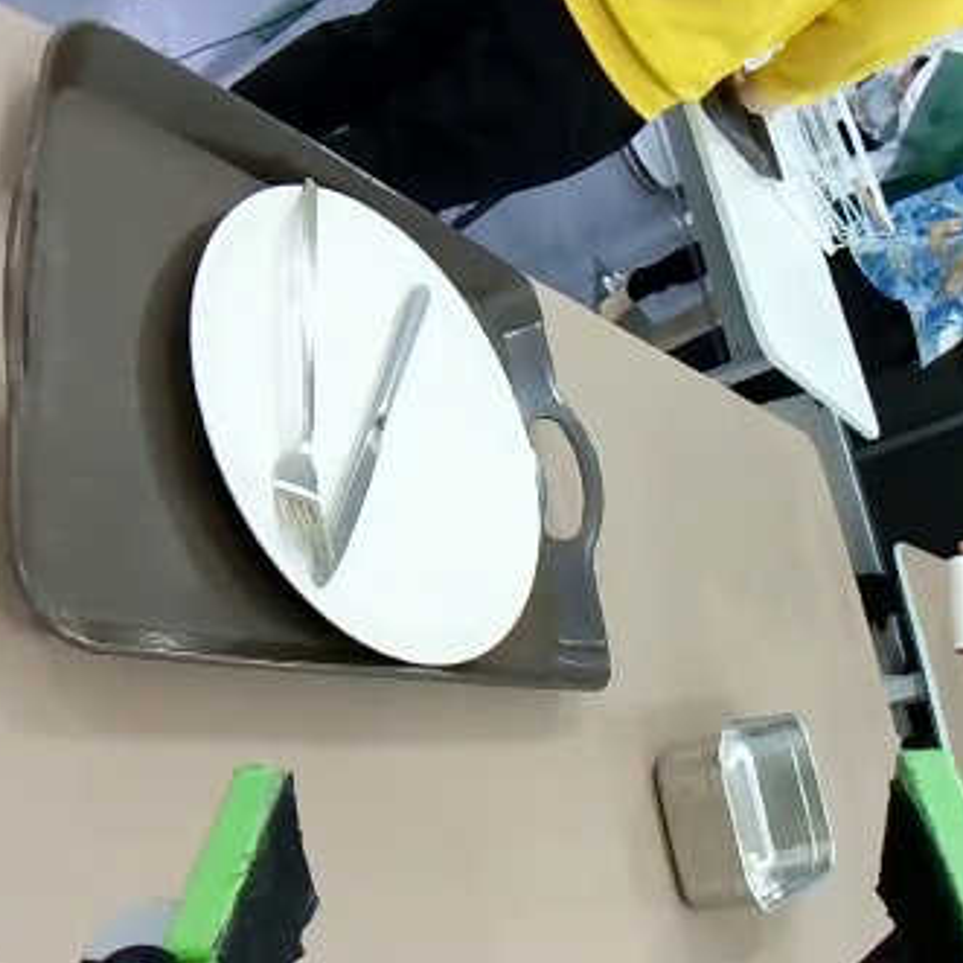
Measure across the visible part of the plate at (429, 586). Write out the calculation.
True size ≈ 25.0 cm
Edge pixels: (251, 199), (478, 655)
Size in pixels = sqrt((478 - 251)^2 + (655 - 199)^2) = 509 px
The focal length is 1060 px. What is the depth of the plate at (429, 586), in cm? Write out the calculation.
Distance from the camera = focal length * true size / size in pixels = 1060 * 25.0 / 509 = 52.1 cm
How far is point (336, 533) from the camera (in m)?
0.47
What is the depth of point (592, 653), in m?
0.63
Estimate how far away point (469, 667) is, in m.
0.54
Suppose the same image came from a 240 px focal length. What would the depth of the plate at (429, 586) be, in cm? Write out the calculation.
Distance from the camera = focal length * true size / size in pixels = 240 * 25.0 / 509 = 11.8 cm
